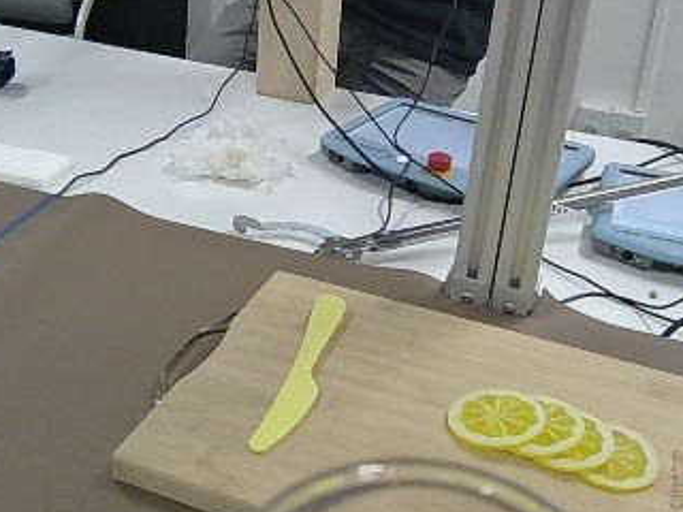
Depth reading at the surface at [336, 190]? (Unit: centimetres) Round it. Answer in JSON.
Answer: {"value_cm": 117}
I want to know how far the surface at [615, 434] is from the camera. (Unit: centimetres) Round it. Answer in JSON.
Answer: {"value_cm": 62}
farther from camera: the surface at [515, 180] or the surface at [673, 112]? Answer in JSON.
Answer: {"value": "surface at [673, 112]"}
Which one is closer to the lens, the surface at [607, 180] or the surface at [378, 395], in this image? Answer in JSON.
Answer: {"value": "surface at [378, 395]"}
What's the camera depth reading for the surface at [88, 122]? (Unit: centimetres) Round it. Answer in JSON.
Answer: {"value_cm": 130}
